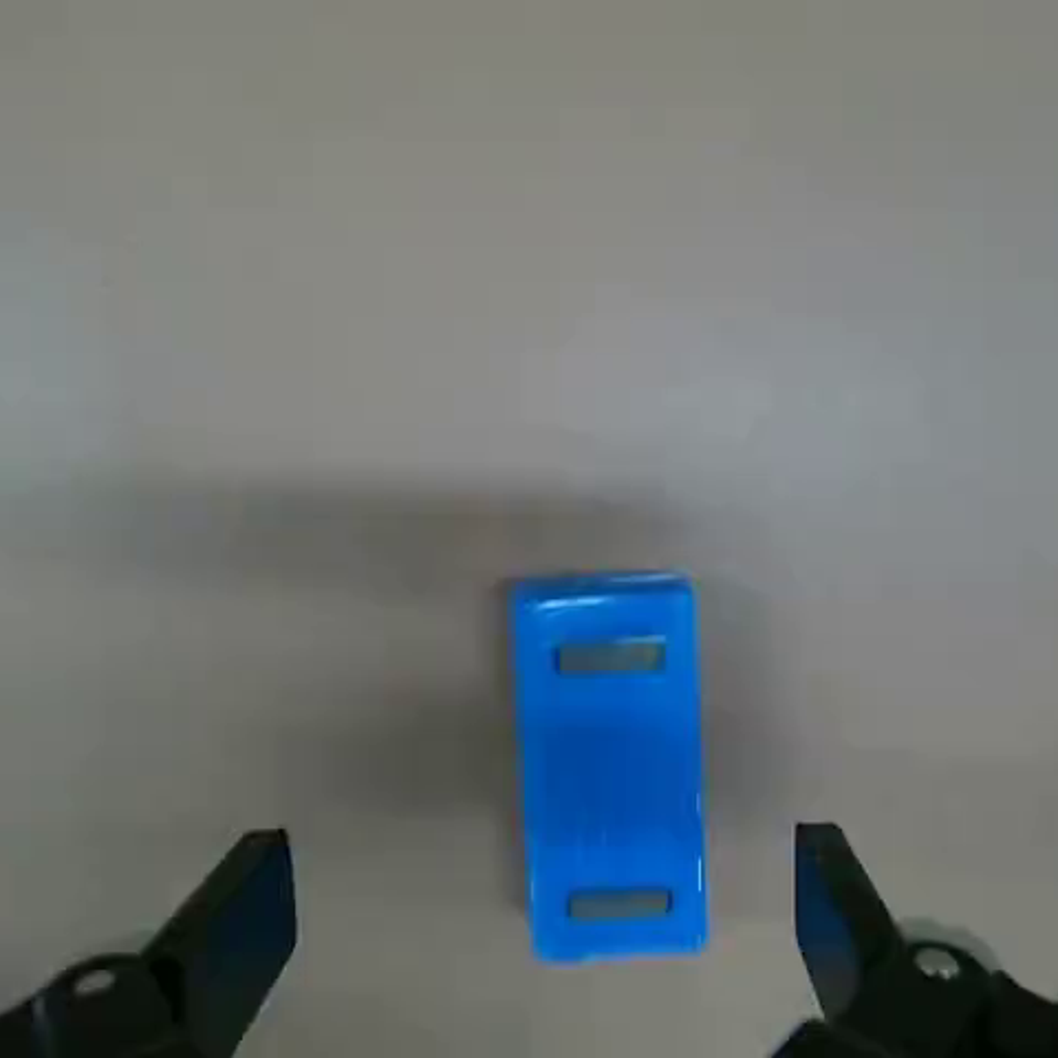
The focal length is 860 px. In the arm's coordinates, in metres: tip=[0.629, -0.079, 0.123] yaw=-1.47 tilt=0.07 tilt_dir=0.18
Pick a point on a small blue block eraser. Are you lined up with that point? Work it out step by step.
Small blue block eraser: at (600, 761)
Going straight down, the gripper lands at: (570, 712)
Offset right in the image ≈ 0.008 m
Offset up in the image ≈ -0.015 m
Image right, in the arm's axes = (cos(yaw), sin(yaw)) = (cos(-1.47), sin(-1.47)) = (0.101, -0.995)
Image up, in the arm's axes = (-sin(yaw), cos(yaw)) = (0.995, 0.101)
Move = offset right × image right + offset up × image up = 0.008 × (0.101, -0.995) + (-0.015) × (0.995, 0.101) = (-0.014, -0.009) m
Goal = tip + move = (0.629, -0.079) + (-0.014, -0.009) = (0.615, -0.088) m
Length of the move = √((-0.014)² + (-0.009)²) = 0.017 m
Lined up (within 0.02 m)? 0.017 < 0.02, so yes
